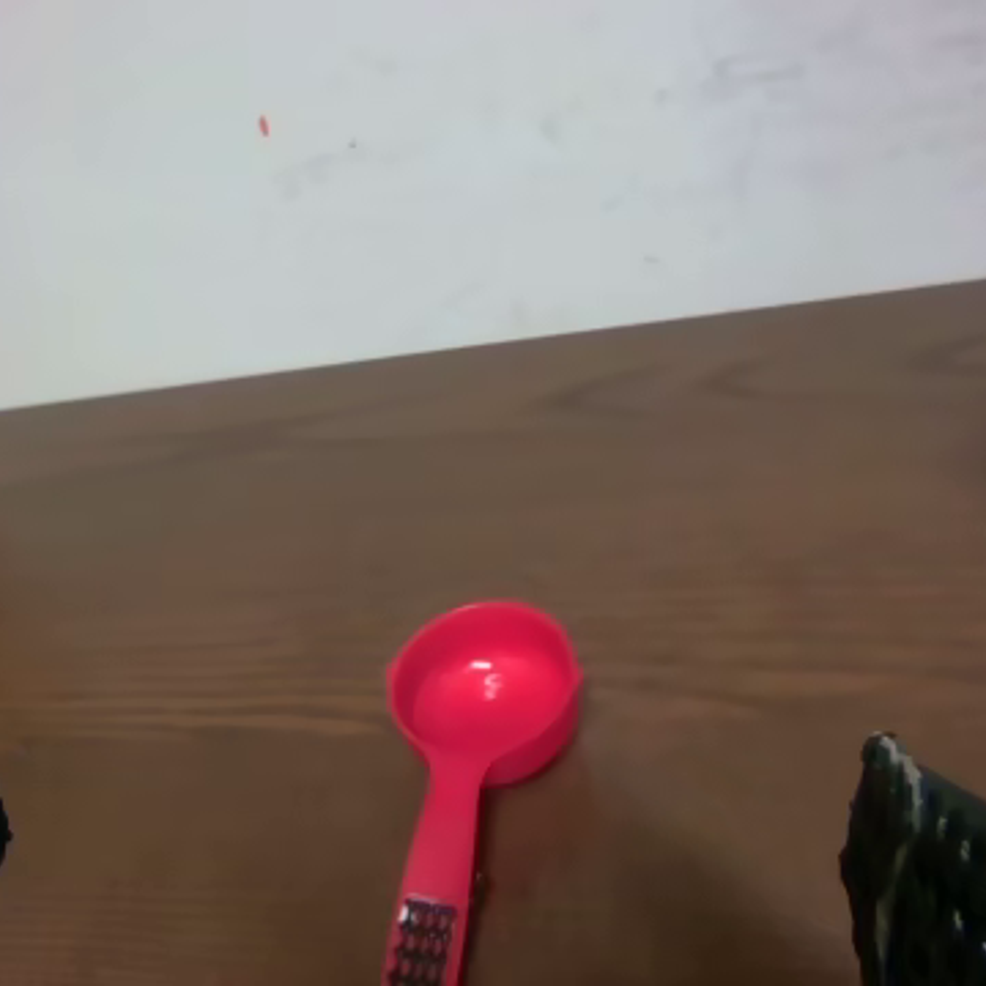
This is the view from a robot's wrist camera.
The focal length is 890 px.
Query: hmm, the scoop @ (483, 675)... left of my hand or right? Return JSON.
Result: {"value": "right"}
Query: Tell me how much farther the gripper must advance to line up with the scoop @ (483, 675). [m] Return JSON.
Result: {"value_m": 0.196}
